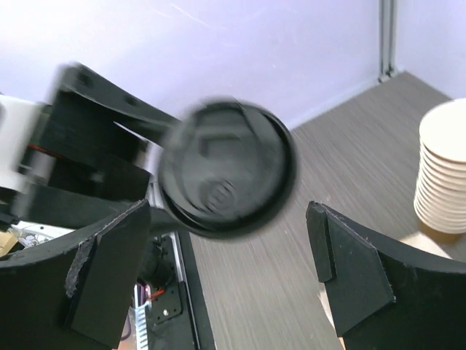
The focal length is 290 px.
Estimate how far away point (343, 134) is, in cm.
71.3
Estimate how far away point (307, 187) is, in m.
0.66
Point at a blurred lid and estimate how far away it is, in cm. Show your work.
Location: (226, 168)
Edges: (174, 214), (280, 121)
Span in the image = √((280 − 174)² + (214 − 121)²) = 141 px
True span ≈ 8.1 cm
Distance = focal length × true span / span in the image = 290 × 8.1 / 141 = 16.7 cm
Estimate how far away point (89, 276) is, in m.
0.09
